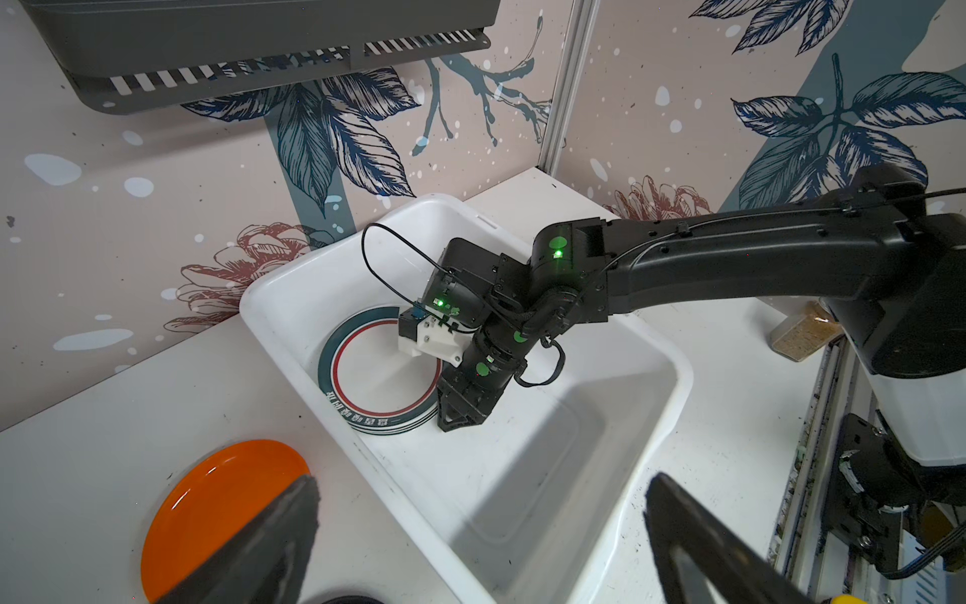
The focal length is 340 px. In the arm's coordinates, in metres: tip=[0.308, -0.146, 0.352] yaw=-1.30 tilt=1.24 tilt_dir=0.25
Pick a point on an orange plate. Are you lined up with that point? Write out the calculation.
Orange plate: pixel (229, 487)
Where the gripper would land if lowered straight down: (456, 585)
Offset right in the picture ≈ -0.248 m
Offset up in the picture ≈ 0.092 m
Picture right, in the arm's axes = (cos(yaw), sin(yaw)) = (cos(-1.30), sin(-1.30)) = (0.267, -0.964)
Picture up, in the arm's axes = (-sin(yaw), cos(yaw)) = (0.964, 0.267)
Move = offset right * picture right + offset up * picture up = -0.248 * (0.267, -0.964) + 0.092 * (0.964, 0.267) = (0.022, 0.264) m
New position = tip + move = (0.308, -0.146) + (0.022, 0.264) = (0.330, 0.118) m
Distance to move = sqrt(0.022^2 + 0.264^2) = 0.265 m
Lined up (within 0.02 m)? 0.265 >= 0.02, so no
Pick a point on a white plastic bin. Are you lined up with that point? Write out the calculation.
White plastic bin: pixel (504, 496)
Where the gripper would land if lowered straight down: (456, 585)
Offset right in the picture ≈ 0.058 m
Offset up in the picture ≈ 0.092 m
Picture right, in the arm's axes = (cos(yaw), sin(yaw)) = (cos(-1.30), sin(-1.30)) = (0.267, -0.964)
Picture up, in the arm's axes = (-sin(yaw), cos(yaw)) = (0.964, 0.267)
Move = offset right * picture right + offset up * picture up = 0.058 * (0.267, -0.964) + 0.092 * (0.964, 0.267) = (0.104, -0.031) m
New position = tip + move = (0.308, -0.146) + (0.104, -0.031) = (0.412, -0.177) m
Distance to move = sqrt(0.104^2 + (-0.031)^2) = 0.109 m
Lined up (within 0.02 m)? 0.109 >= 0.02, so no
